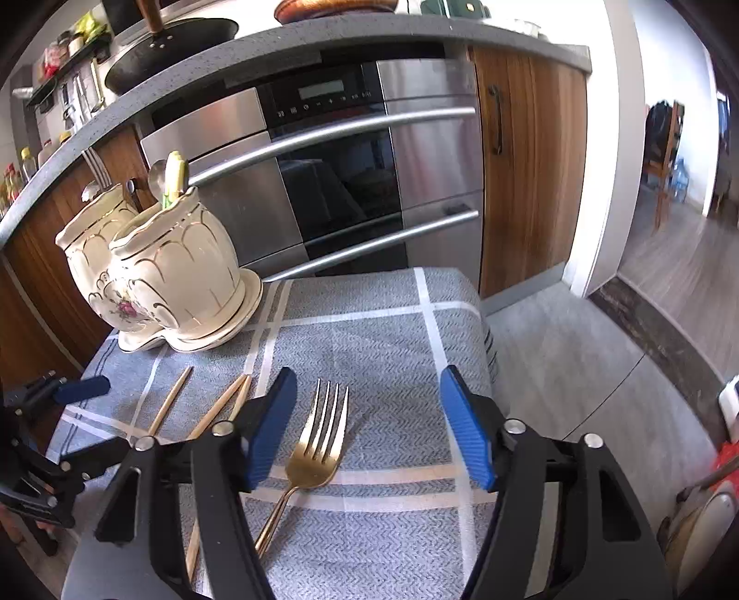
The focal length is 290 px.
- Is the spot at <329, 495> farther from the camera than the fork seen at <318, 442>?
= no
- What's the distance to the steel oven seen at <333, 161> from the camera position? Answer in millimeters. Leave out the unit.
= 423
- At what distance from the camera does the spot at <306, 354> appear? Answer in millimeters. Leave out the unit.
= 191
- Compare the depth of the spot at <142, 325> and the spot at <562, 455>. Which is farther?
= spot at <142, 325>
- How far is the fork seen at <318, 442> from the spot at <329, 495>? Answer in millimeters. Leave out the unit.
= 31
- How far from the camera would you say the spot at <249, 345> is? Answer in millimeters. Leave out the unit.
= 208
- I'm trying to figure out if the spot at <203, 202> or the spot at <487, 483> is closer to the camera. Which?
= spot at <487, 483>
